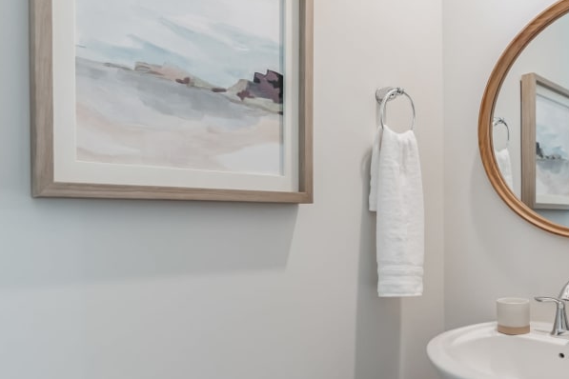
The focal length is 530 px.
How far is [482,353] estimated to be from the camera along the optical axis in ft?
4.27

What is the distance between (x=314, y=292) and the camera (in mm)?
1321

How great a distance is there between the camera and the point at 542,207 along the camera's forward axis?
4.68 feet

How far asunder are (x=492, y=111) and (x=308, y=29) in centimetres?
64

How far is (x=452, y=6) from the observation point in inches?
65.9

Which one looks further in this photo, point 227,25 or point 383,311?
point 383,311

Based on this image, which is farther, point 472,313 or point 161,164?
point 472,313

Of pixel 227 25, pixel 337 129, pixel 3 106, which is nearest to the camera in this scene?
pixel 3 106

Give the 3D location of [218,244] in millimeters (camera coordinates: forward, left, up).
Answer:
(1150, 138, -118)

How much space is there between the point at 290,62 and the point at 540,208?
81cm

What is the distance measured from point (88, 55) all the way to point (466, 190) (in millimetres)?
1129

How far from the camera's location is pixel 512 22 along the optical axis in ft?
4.98

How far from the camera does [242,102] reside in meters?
1.18

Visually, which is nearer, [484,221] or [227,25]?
[227,25]

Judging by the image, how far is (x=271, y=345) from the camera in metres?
1.22

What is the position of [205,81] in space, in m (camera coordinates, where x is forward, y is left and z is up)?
(1.13, 0.16, 0.22)

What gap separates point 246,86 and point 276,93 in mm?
83

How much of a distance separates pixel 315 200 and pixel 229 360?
1.43ft

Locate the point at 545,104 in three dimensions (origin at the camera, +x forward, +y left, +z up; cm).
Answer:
(144, -74, 24)

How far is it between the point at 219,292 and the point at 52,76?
20.6 inches

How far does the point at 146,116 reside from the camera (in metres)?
1.05

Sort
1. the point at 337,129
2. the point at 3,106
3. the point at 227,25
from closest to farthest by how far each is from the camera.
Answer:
1. the point at 3,106
2. the point at 227,25
3. the point at 337,129

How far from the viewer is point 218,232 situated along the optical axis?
115 centimetres
